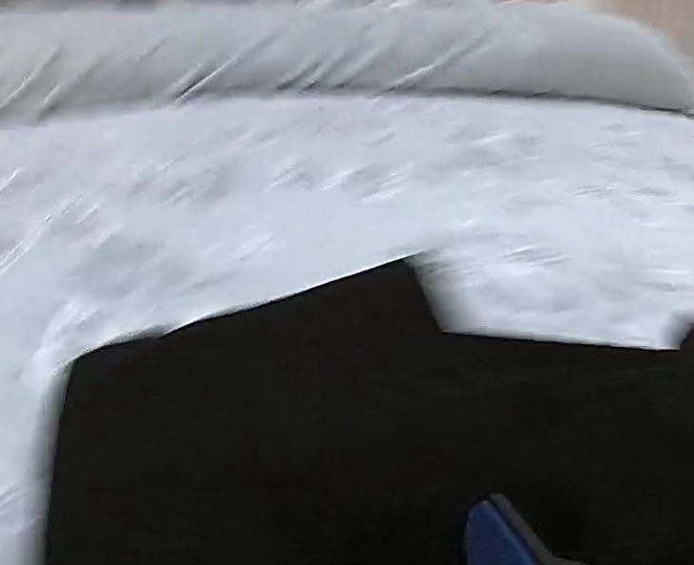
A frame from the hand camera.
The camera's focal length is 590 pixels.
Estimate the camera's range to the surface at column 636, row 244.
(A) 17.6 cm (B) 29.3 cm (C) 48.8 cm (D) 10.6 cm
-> C
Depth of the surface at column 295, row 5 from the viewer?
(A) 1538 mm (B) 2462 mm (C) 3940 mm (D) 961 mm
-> D
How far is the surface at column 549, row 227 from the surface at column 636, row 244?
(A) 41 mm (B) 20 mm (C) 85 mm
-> C
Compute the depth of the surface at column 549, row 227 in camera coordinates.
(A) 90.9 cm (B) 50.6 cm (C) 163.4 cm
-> B
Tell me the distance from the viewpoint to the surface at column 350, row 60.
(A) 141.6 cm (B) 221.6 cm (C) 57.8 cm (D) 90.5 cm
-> D
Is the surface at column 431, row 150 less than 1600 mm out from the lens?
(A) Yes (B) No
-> A
